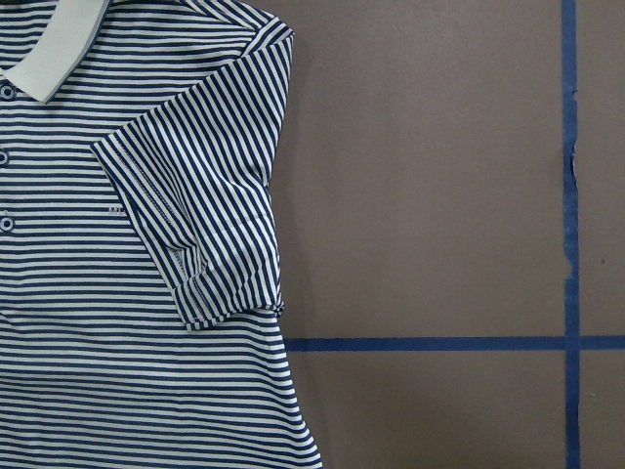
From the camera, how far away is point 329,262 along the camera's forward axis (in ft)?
1.090

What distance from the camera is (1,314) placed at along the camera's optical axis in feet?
1.112

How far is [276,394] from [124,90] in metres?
0.250

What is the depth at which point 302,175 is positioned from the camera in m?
0.334

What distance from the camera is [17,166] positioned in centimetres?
33.9

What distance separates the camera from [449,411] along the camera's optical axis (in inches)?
12.83

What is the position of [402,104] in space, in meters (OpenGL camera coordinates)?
(0.065, 0.094, -0.328)

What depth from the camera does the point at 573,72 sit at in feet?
1.048

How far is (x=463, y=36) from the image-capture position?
0.325 metres

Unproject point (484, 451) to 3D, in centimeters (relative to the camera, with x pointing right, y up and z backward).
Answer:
(12.3, -15.8, -32.5)

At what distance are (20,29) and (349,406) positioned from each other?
38.0 cm

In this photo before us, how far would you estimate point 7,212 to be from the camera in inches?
13.37

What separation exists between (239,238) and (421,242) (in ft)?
0.427

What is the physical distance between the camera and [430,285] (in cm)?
32.7

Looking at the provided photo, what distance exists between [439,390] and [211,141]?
9.72 inches

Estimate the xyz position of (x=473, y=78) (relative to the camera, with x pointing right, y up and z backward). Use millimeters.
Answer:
(115, 111, -325)

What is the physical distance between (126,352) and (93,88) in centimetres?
19.9
